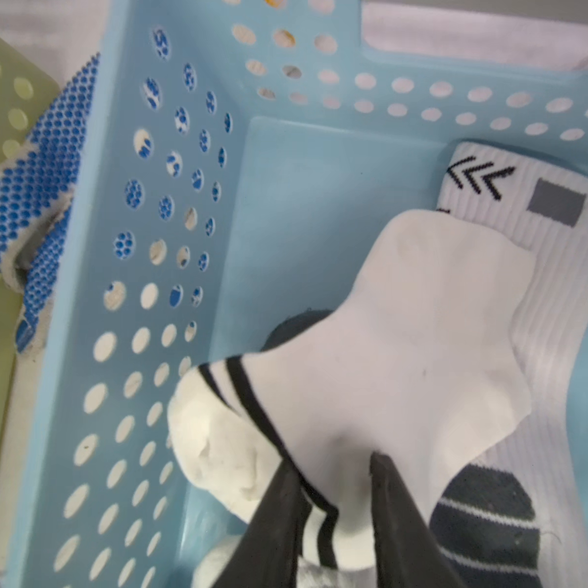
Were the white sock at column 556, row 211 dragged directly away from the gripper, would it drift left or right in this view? right
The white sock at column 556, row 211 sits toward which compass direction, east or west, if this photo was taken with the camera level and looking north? east
